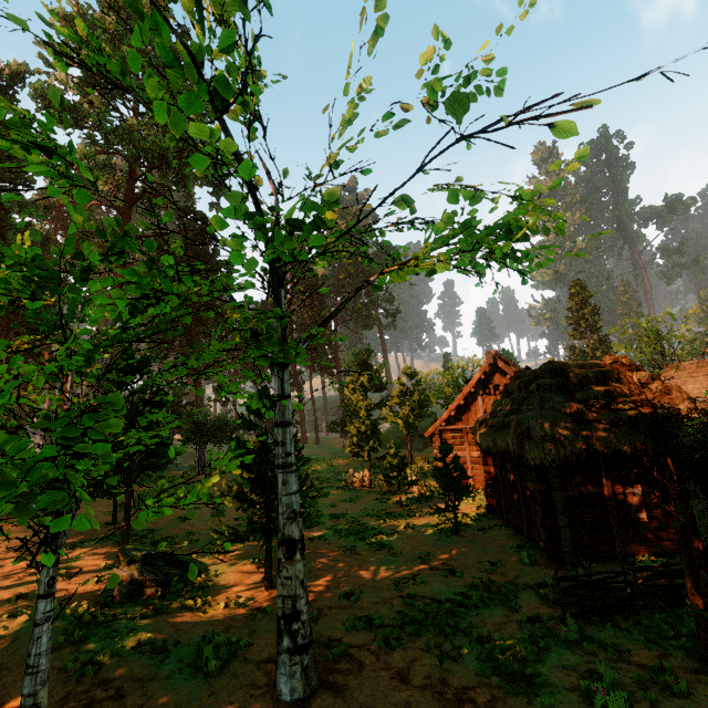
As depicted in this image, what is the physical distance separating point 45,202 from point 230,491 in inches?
2375

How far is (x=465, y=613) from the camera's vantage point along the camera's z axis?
9.17 m

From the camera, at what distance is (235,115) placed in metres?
6.28

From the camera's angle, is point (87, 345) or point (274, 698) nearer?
point (87, 345)

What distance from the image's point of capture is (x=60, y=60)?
538 cm

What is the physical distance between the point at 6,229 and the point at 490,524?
43.3m

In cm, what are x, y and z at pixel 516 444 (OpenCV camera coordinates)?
(568, 316, 1240)

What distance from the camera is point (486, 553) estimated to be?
12.4 meters

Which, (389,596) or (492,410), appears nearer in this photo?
(389,596)

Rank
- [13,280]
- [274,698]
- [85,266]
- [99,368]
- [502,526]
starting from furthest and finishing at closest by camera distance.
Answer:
[502,526] > [99,368] > [274,698] > [85,266] > [13,280]

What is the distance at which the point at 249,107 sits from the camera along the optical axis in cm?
464

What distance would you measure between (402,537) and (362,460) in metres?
18.3

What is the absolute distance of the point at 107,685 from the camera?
666 centimetres

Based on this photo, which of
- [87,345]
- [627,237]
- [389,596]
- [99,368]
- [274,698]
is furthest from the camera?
[627,237]

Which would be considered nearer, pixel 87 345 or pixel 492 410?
pixel 87 345

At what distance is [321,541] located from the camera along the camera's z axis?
15008 millimetres

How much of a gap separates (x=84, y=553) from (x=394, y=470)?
1438cm

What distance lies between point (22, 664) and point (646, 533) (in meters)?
16.5

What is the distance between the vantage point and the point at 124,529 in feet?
49.6

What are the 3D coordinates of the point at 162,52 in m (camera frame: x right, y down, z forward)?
(-2.35, -3.69, 4.33)

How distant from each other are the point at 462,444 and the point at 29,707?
20524mm

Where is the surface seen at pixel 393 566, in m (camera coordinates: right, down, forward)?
(1.37, 7.41, 12.31)

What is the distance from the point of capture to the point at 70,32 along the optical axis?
5449mm
